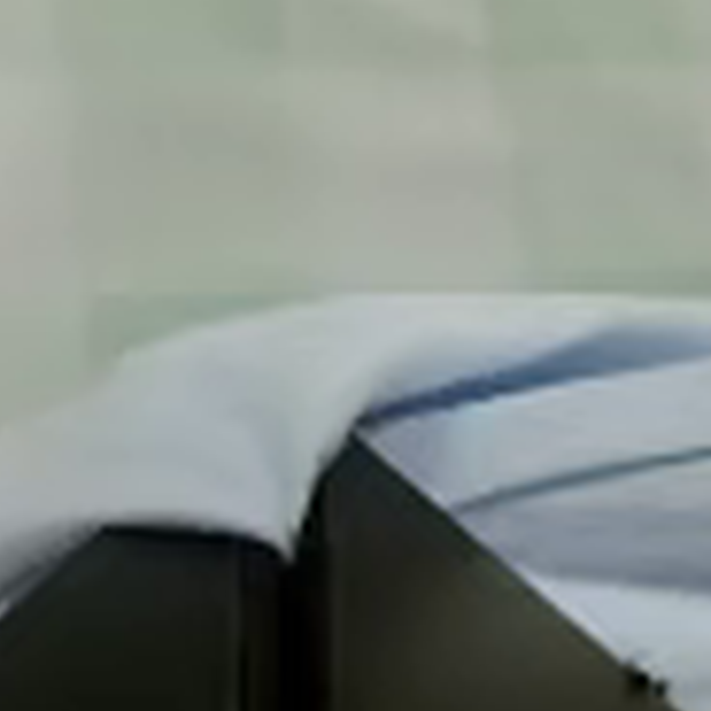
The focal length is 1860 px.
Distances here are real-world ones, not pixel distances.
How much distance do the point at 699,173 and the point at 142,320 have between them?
4.24 inches

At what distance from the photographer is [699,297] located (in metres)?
0.333

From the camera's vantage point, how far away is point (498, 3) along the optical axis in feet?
1.094

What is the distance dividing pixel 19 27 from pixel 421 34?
71 millimetres

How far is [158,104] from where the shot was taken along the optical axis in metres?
0.310

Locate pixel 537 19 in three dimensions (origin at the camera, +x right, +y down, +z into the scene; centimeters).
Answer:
(3.3, -6.1, 33.5)

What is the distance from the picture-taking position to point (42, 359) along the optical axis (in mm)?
294

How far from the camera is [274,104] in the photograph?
0.316m

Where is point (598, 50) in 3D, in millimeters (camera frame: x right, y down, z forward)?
(45, -56, 338)

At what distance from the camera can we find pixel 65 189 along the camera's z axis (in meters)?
0.302

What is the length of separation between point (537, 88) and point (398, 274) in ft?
0.149

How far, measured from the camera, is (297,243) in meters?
0.312

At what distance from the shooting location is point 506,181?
327 mm

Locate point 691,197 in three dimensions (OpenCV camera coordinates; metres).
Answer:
(0.061, -0.029, 0.337)

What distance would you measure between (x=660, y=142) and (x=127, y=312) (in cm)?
10.5

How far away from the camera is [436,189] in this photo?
1.056 feet
